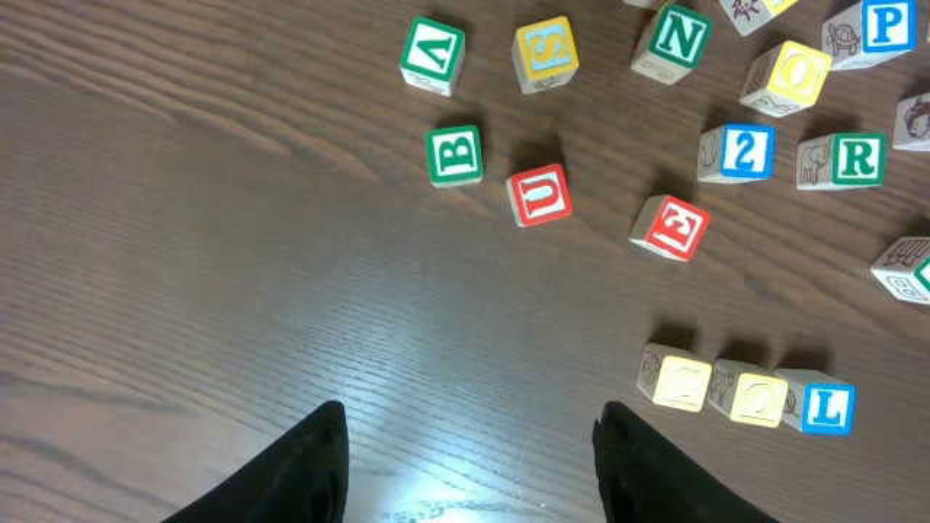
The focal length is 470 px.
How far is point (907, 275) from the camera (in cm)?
27.7
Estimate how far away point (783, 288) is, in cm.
30.4
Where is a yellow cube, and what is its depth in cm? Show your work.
Location: (673, 378)
Opposite edges: (666, 405), (680, 350)
Size in the image = sqrt((680 - 666)^2 + (405 - 350)^2) = 57 px
True size ≈ 3.4 cm
Depth = focal length * true size / size in the image = 470 * 3.4 / 57 = 28.0 cm
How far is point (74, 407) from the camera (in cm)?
30.9
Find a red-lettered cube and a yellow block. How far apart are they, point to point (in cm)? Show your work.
Red-lettered cube: at (670, 227), depth ≈ 27.1 cm
Yellow block: at (547, 42), depth ≈ 26.3 cm
Difference across the image ≈ 12.6 cm
Depth difference = 27.1 - 26.3 = 0.8 cm
Total distance = sqrt(difference across the image^2 + depth difference^2) = sqrt(12.6^2 + 0.8^2) = 12.6 cm
